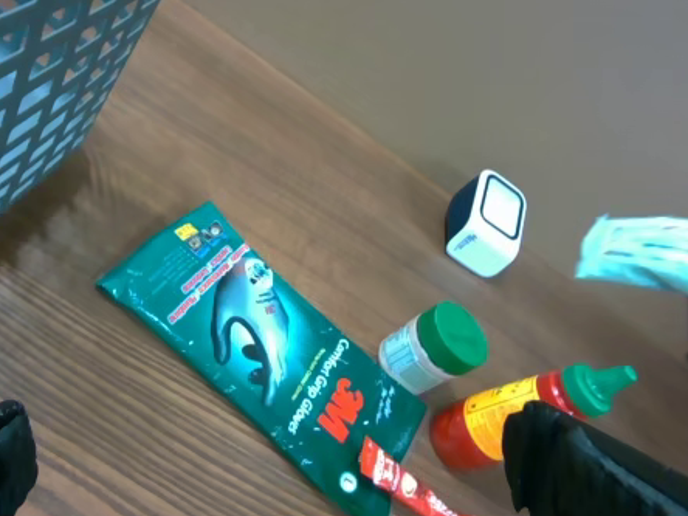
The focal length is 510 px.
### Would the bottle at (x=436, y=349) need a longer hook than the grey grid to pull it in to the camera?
yes

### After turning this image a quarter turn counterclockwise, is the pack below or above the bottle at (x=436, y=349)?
below

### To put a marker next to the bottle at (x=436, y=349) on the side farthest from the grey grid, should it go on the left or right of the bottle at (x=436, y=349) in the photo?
right

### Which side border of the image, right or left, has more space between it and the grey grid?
right

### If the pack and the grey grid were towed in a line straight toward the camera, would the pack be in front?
no

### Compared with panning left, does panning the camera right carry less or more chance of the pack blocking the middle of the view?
less

